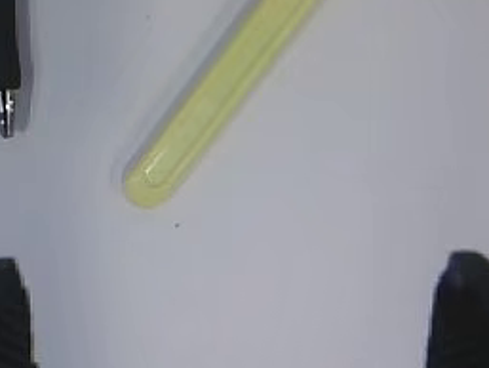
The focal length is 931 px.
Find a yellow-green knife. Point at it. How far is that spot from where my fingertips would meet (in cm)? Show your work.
Where the fingertips would meet: pixel (227, 282), depth ≈ 12.1 cm
Yellow-green knife: pixel (251, 46), depth ≈ 30.8 cm
Forward = object depth − fingertip depth = 30.8 − 12.1 = 18.7 cm
Right of the fingertips ≈ 0.6 cm
Down from the fingertips ≈ -3.8 cm
Total distance = √(forward² + right² + down²) = √(18.7² + 0.6² + (-3.8)²) = 19.1 cm
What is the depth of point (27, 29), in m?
0.312
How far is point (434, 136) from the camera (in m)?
0.321
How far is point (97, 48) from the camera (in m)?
0.314
